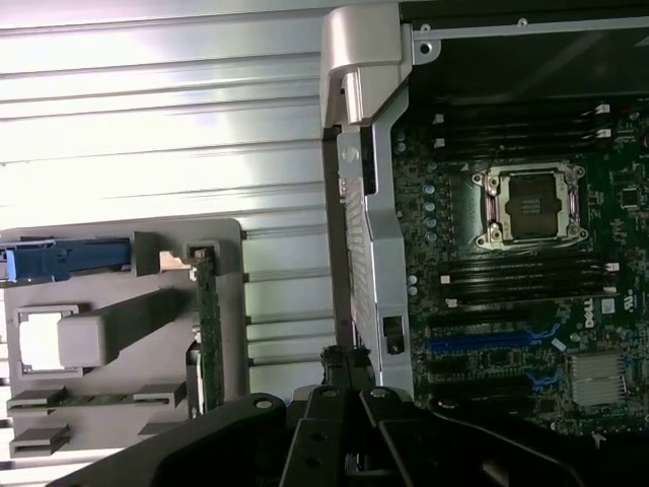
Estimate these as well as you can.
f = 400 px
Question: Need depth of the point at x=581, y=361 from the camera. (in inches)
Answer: 13.9 in

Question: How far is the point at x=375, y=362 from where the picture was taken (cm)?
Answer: 21.8 cm

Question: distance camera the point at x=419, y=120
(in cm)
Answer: 34.5 cm

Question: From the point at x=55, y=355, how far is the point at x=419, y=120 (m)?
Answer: 0.381 m

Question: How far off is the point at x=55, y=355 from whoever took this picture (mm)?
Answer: 350 mm

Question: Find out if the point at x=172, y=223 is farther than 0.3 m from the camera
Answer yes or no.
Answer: Yes

